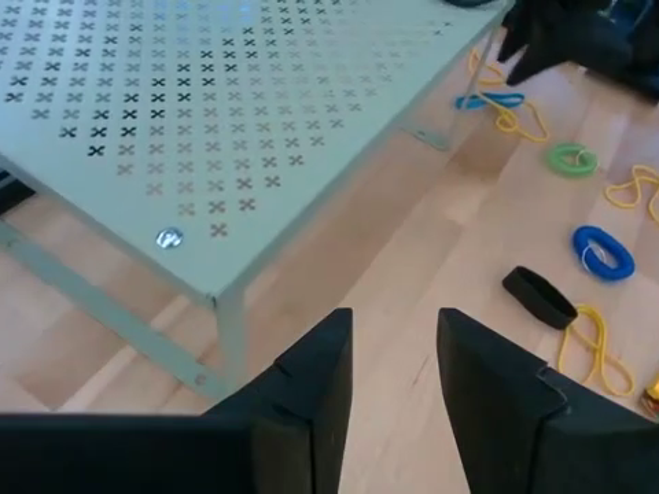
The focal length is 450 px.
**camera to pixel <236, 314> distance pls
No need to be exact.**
I'd say 0.17 m.

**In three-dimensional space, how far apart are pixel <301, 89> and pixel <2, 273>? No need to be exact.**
0.24 m

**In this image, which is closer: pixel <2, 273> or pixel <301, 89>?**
That's pixel <301, 89>.

